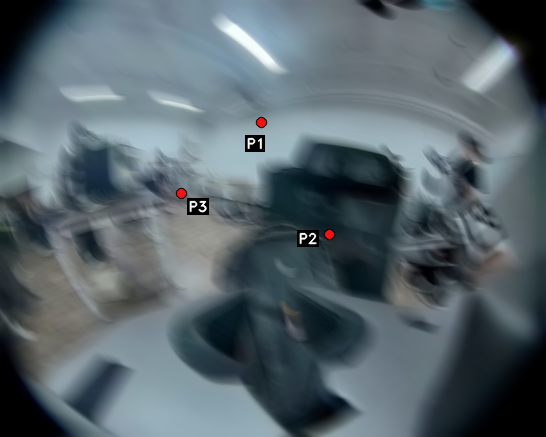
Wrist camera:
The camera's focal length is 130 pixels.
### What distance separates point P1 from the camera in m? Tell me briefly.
Around 3.11 m.

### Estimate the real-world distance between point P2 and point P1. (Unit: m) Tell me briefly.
roughly 3.94 m

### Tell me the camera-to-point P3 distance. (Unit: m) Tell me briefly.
Roughly 4.13 m from the viewpoint.

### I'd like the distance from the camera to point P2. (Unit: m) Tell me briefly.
Around 0.39 m.

